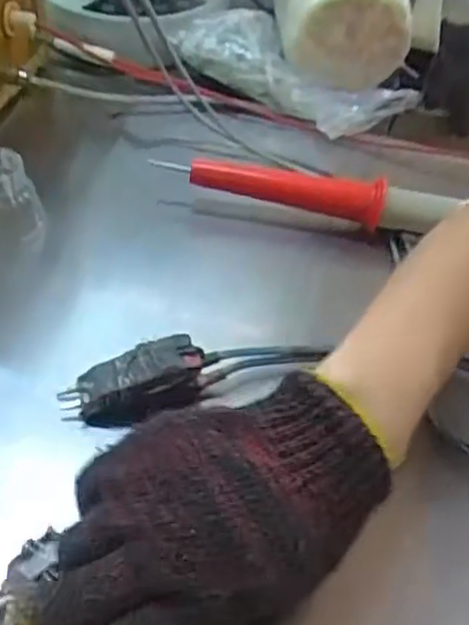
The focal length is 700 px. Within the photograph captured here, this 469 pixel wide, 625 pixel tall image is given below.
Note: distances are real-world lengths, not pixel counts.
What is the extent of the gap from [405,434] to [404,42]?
1.651ft

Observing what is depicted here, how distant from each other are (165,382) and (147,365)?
0.049 feet

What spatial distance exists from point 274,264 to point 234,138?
15.2 cm

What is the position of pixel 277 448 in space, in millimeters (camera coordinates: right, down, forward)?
(18, 57, 291)

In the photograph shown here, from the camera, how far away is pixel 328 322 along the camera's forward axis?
0.584 m

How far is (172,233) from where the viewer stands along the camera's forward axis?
1.885 feet

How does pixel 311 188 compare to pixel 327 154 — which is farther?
pixel 327 154

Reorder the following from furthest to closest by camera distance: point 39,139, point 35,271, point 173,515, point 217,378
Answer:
1. point 39,139
2. point 35,271
3. point 217,378
4. point 173,515

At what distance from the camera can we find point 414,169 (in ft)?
2.302

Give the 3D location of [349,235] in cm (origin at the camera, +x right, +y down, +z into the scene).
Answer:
(9.0, -5.8, 57.1)

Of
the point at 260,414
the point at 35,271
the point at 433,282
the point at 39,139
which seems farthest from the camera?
the point at 39,139

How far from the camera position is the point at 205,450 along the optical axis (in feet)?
0.908

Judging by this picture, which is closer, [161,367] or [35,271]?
[161,367]

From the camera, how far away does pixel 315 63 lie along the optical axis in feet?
2.277

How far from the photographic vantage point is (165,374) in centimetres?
40.5

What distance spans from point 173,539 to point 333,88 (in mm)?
540

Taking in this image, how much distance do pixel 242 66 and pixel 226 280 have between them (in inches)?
8.75

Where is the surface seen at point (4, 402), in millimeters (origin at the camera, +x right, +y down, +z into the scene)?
(-183, 72, 546)

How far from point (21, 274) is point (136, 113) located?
0.690 ft

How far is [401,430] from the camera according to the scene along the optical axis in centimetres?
32.3

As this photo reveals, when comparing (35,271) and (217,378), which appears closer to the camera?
(217,378)

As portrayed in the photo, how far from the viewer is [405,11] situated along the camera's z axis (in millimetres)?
698

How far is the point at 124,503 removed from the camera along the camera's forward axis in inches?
10.39
